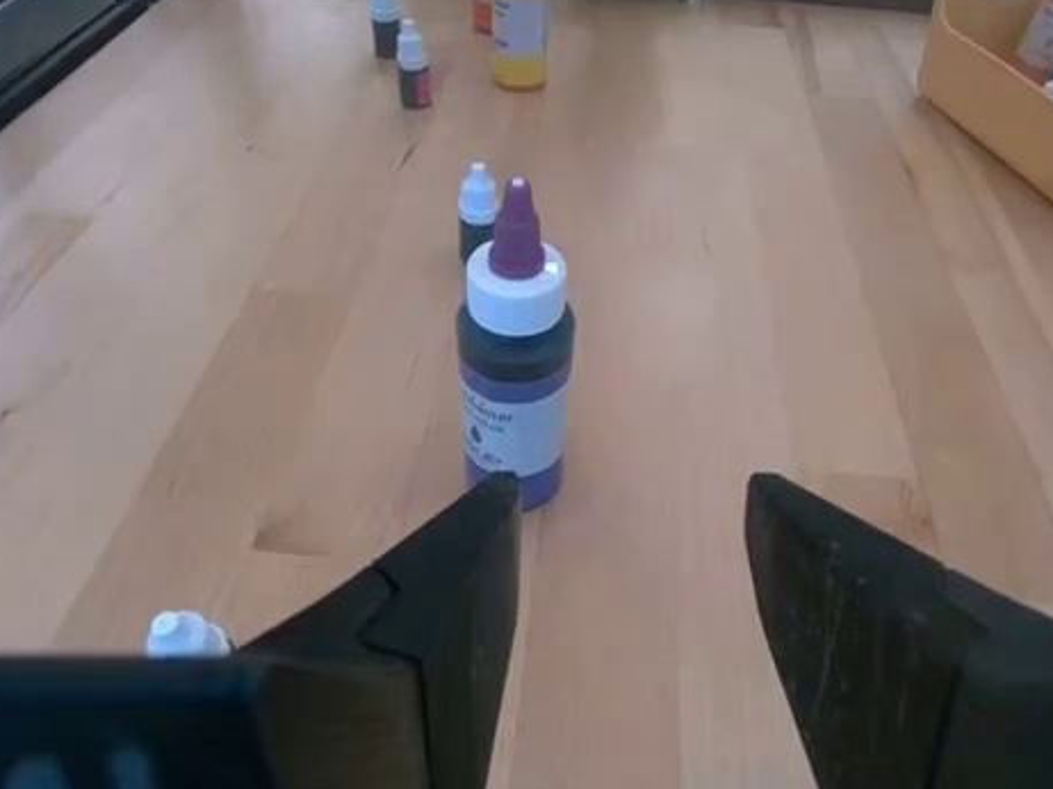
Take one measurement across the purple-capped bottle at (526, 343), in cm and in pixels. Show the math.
True size ≈ 3.2 cm
Edges: (459, 343), (573, 343)
Apparent size = 573 - 459 = 114 px
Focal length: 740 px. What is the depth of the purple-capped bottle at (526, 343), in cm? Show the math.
Depth = focal length · true size / apparent size = 740 · 3.2 / 114 = 20.8 cm
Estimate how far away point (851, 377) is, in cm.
30.4
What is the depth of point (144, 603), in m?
0.23
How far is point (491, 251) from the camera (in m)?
0.20
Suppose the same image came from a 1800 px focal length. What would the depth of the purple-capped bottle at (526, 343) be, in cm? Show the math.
Depth = focal length · true size / apparent size = 1800 · 3.2 / 114 = 50.5 cm
